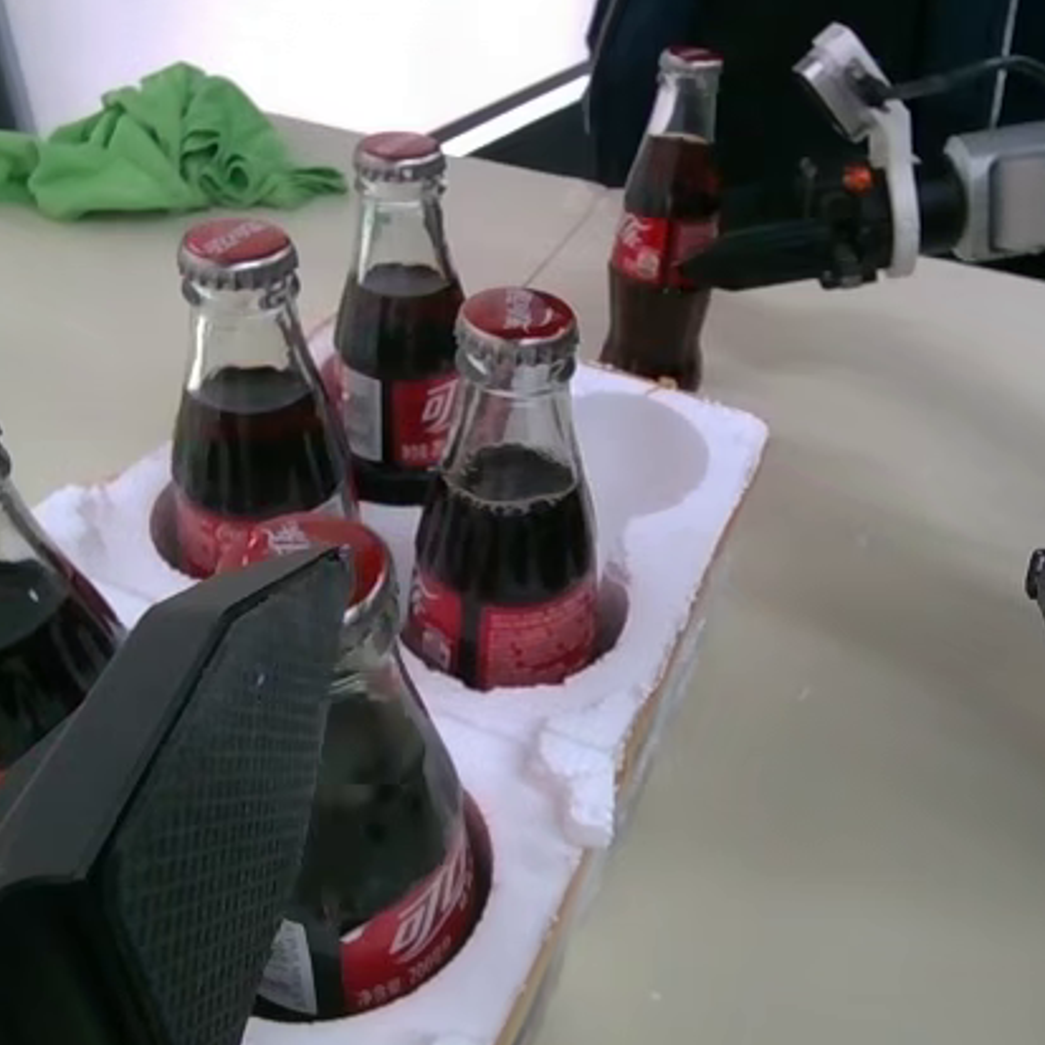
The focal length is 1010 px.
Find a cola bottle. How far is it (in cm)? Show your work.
Pixel: (671, 191)
Edge pixels: (623, 211), (716, 221)
Size in pixels = √((716 − 623)² + (221 − 211)²) = 94 px
Physical size ≈ 4.6 cm
Depth = focal length × physical size ÷ size in pixels = 1010 × 4.6 ÷ 94 = 49.4 cm
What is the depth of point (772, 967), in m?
0.308
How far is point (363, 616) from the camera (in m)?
0.165
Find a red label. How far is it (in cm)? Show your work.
Pixel: (403, 945)
Edge pixels: (345, 1002), (475, 864)
Size in pixels = √((475 − 345)² + (1002 − 864)²) = 190 px
Physical size ≈ 3.9 cm
Depth = focal length × physical size ÷ size in pixels = 1010 × 3.9 ÷ 190 = 20.7 cm
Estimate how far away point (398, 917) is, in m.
0.195
